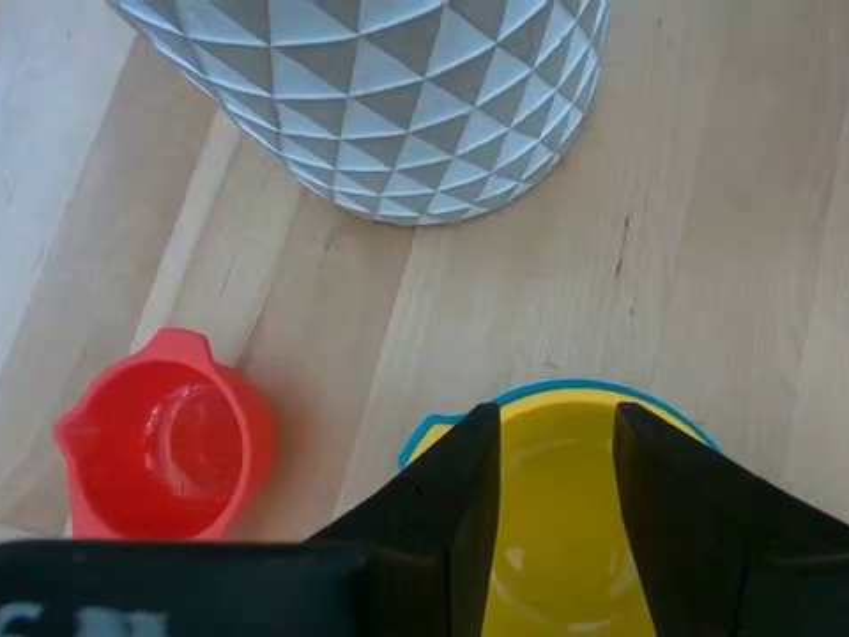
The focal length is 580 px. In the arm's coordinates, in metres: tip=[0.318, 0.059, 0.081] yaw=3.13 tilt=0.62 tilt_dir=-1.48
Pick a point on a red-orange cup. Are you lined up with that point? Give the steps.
Red-orange cup: at (170, 434)
Where the gripper would land, going straight down: (552, 449)
Offset right in the picture ≈ -0.131 m
Offset up in the picture ≈ 0.004 m
Picture right, in the arm's axes = (cos(yaw), sin(yaw)) = (cos(3.13), sin(3.13)) = (-1.000, 0.012)
Picture up, in the arm's axes = (-sin(yaw), cos(yaw)) = (-0.012, -1.000)
Move = offset right · picture right + offset up · picture up = -0.131 · (-1.000, 0.012) + 0.004 · (-0.012, -1.000) = (0.131, -0.006) m
Goal = tip + move = (0.318, 0.059) + (0.131, -0.006) = (0.449, 0.053) m
Distance to move = √(0.131² + (-0.006)²) = 0.131 m
Lined up (within 0.02 m)? 0.131 ≥ 0.02, so no
